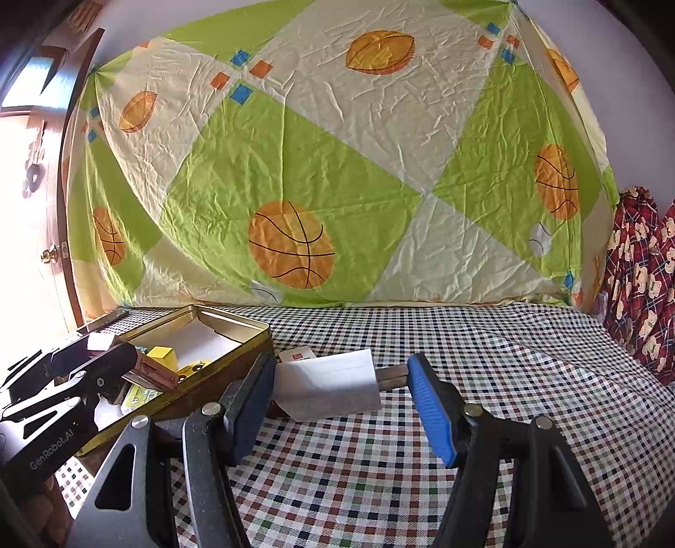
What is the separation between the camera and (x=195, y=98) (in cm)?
35.7

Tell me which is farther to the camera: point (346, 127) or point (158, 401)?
point (346, 127)

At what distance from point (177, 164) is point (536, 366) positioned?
695mm

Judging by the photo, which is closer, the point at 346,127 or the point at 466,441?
the point at 466,441

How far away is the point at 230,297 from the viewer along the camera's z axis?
1.680ft

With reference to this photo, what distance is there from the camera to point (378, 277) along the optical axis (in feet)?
1.465

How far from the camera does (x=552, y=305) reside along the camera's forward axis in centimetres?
37.9

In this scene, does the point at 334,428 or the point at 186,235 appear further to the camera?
the point at 186,235

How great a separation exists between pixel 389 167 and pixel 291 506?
1.482 feet

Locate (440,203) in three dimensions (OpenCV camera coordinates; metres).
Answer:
(0.168, -0.147, 0.398)

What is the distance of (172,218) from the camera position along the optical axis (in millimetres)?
440

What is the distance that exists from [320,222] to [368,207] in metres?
0.084

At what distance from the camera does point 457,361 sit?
0.299 m

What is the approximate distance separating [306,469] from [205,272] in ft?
1.469

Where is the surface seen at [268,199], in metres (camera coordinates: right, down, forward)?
(-0.123, -0.156, 0.416)

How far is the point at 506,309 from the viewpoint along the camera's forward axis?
1.355 ft

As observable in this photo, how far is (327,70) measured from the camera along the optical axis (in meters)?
0.340

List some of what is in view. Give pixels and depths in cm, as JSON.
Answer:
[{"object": "white flat box", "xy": [329, 386], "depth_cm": 10.4}]
